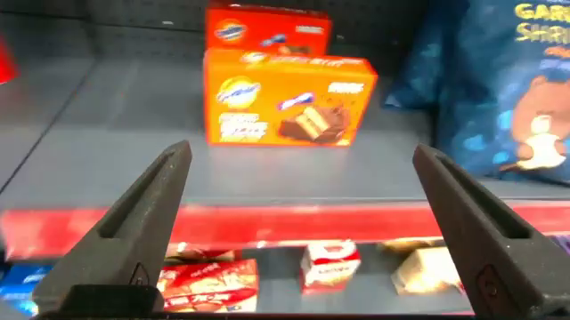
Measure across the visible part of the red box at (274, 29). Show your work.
Actual size ≈ 16.6 cm
Edge pixels: (206, 24), (329, 33)
Apparent size = √((329 − 206)² + (33 − 24)²) = 123 px
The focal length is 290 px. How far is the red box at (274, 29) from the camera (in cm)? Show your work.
Distance from the camera = focal length × actual size / apparent size = 290 × 16.6 / 123 = 39.1 cm
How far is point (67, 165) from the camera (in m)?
0.289
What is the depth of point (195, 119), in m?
0.366
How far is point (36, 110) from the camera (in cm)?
34.4
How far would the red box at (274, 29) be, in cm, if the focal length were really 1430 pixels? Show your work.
Distance from the camera = focal length × actual size / apparent size = 1430 × 16.6 / 123 = 193.0 cm
